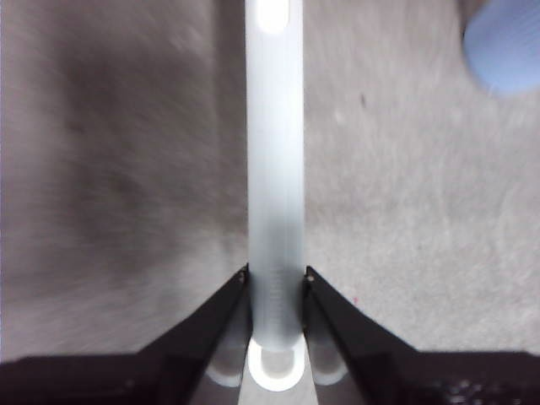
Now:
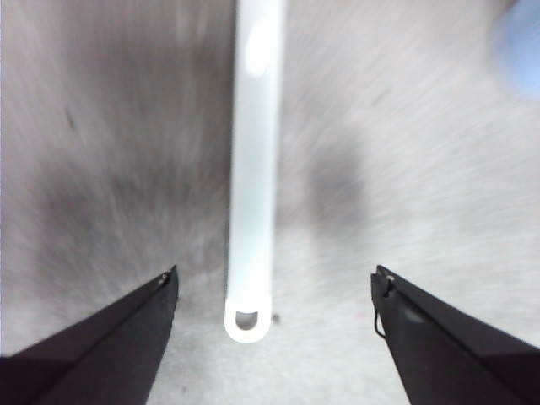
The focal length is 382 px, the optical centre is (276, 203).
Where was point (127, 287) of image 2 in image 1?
[136, 282]
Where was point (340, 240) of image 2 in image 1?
[334, 229]
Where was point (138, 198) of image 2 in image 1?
[143, 197]
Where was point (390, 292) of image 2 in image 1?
on the gripper
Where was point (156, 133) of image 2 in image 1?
[157, 135]
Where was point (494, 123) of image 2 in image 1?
[470, 116]
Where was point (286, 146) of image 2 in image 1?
hidden
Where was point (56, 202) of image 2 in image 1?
[64, 204]
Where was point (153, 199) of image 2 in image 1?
[156, 198]
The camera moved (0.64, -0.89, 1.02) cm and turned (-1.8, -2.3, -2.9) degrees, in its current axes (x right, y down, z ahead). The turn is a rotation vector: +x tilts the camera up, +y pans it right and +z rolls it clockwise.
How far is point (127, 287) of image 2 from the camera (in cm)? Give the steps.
Same point in image 1: (136, 282)
Lens distortion: small
Without the rotation = (136, 282) rotated by (1.8, 2.3, 2.9) degrees = (150, 262)
Disparity in y = 262 - 287 = -25 px
Pixels from centre = 262 - 203 = 59 px
Depth = (focal length * move down - pixels from centre * move ahead) / disparity = (382 * (-0.89) - 59 * 1.02) / (-25) = (-339.98 - 60.18) / (-25) = -400.16 / (-25) = 16.0 cm
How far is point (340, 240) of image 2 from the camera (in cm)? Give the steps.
Same point in image 1: (334, 229)
Lens distortion: small
Without the rotation = (334, 229) rotated by (1.8, 2.3, 2.9) degrees = (349, 220)
Disparity in y = 220 - 240 = -20 px
Pixels from centre = 220 - 203 = 17 px
Depth = (focal length * move down - pixels from centre * move ahead) / disparity = (382 * (-0.89) - 17 * 1.02) / (-20) = (-339.98 - 17.34) / (-20) = -357.32 / (-20) = 17.9 cm
